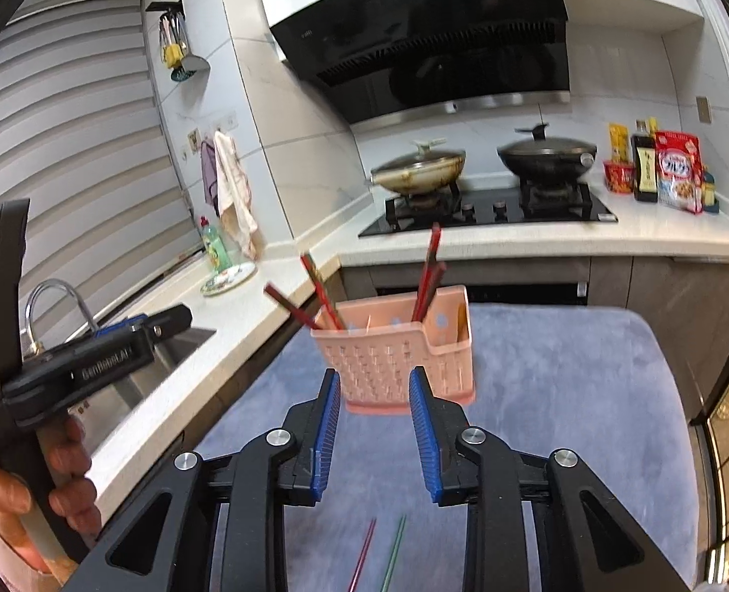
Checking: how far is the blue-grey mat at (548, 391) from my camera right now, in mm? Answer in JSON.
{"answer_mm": 352}

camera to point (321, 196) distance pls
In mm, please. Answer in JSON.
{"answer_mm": 1058}

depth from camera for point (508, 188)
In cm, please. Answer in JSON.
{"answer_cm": 104.5}

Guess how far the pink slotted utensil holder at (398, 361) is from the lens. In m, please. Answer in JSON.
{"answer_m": 0.358}

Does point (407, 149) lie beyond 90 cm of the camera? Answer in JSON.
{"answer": true}

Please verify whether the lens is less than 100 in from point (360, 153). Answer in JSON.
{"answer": true}

